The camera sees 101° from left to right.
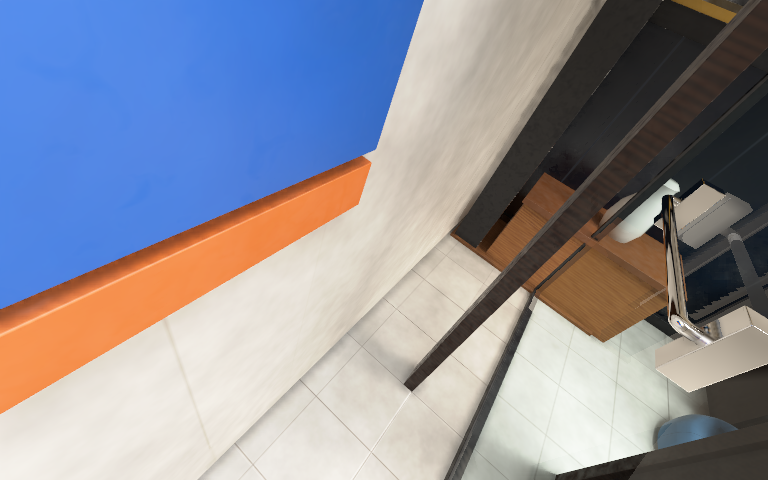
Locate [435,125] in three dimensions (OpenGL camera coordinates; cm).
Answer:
(12.3, 27.3, -75.9)

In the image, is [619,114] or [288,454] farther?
[619,114]

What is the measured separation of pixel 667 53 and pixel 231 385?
7.989 ft

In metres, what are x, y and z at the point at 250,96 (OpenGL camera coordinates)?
(-0.095, 0.102, -0.227)

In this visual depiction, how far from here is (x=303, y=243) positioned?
594 millimetres

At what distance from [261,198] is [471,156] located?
1125 mm

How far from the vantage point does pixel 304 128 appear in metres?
0.293

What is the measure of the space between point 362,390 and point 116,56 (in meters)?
1.424

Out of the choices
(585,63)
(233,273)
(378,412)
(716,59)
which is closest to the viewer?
(233,273)

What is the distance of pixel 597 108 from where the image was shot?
1.930 m

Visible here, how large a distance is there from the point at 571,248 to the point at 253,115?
6.599 feet

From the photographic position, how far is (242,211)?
0.316m

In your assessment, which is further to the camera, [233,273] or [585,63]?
[585,63]

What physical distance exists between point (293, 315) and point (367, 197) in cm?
35.1

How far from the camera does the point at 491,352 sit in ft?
5.594

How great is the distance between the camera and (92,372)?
0.371m

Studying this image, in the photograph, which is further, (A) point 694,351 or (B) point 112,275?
(A) point 694,351

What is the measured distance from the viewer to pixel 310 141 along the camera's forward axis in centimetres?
31.2

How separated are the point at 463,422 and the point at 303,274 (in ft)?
3.793

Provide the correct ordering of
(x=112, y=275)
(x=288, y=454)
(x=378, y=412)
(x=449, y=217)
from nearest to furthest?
1. (x=112, y=275)
2. (x=288, y=454)
3. (x=378, y=412)
4. (x=449, y=217)

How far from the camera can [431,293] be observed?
6.103 feet

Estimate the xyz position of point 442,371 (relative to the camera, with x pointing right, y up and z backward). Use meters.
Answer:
(0.284, -0.637, -1.545)

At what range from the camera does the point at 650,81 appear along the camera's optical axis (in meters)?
1.744
